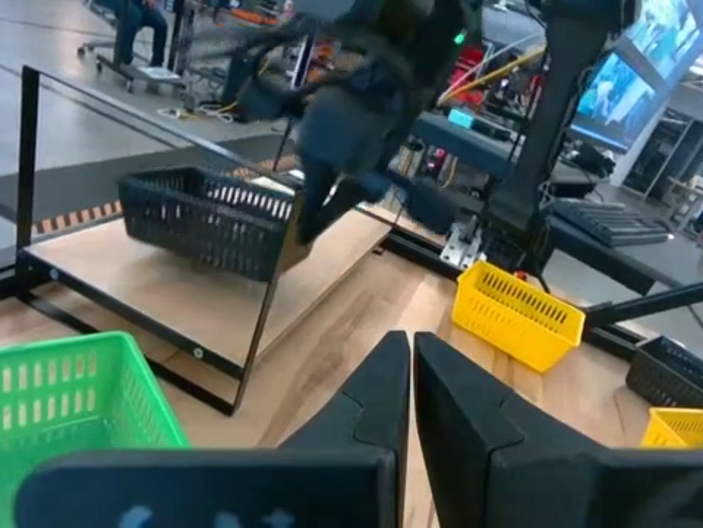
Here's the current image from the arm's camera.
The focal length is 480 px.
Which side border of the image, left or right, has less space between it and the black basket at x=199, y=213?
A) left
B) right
A
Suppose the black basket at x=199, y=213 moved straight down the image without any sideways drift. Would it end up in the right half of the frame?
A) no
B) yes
A
